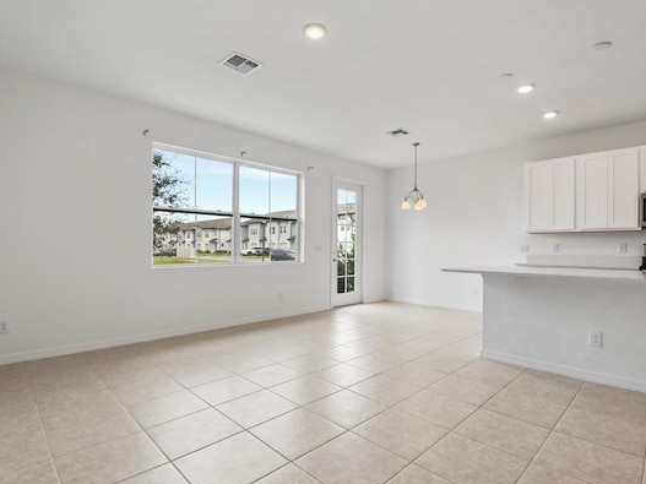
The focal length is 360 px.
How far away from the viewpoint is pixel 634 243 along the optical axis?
4.65 meters

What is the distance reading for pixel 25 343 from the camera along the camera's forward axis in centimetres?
359

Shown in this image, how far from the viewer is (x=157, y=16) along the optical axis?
8.71 ft

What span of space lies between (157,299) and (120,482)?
2.85m

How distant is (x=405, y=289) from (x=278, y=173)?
3.49m

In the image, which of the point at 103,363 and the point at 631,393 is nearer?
the point at 631,393

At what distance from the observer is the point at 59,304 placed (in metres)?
3.75

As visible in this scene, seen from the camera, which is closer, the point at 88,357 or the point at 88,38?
the point at 88,38

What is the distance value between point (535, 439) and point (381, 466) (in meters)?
1.01

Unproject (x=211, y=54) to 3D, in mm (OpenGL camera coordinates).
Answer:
(-963, 1624, -3156)

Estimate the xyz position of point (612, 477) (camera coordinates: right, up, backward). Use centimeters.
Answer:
(147, -119, -181)

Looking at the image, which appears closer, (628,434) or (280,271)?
(628,434)

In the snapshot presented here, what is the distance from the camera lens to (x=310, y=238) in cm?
616

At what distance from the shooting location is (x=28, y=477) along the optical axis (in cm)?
185

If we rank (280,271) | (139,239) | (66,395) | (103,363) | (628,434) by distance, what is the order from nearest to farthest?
(628,434) < (66,395) < (103,363) < (139,239) < (280,271)

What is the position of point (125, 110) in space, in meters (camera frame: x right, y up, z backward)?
(-2.25, 1.50, -4.19)

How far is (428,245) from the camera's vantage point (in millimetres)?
6951

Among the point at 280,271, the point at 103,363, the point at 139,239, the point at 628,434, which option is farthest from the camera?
the point at 280,271

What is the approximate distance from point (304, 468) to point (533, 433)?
1.46 metres

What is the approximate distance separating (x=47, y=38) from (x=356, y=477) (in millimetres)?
3894

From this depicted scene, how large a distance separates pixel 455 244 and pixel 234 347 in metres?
4.35

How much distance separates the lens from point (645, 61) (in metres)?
3.12

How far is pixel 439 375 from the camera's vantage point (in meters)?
3.21
